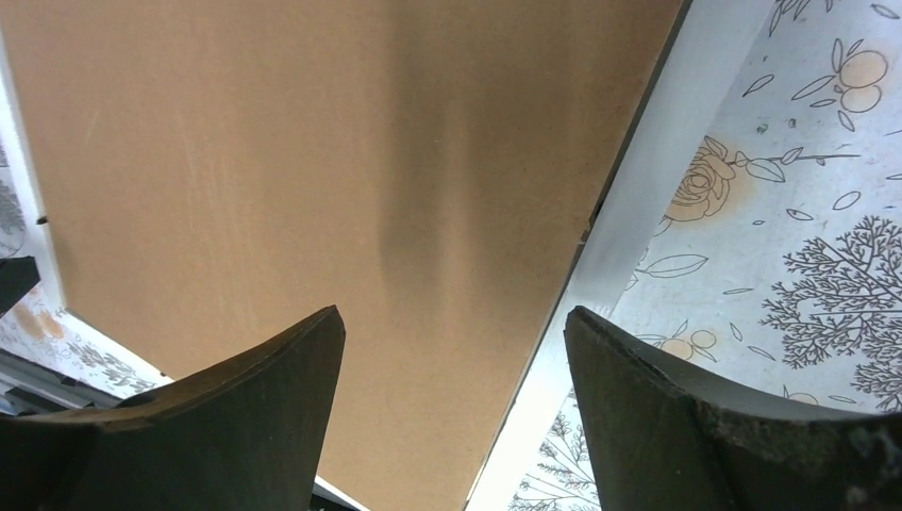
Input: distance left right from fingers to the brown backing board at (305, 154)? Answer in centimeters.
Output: Left by 5.6 cm.
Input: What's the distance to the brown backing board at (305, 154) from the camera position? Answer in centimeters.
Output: 17.5 cm.
